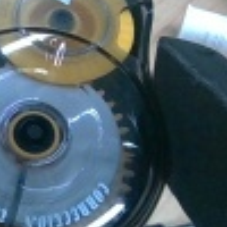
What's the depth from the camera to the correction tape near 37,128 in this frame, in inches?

around 3.6 inches

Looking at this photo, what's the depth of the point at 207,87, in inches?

around 3.5 inches

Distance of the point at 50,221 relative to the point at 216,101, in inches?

around 1.4 inches

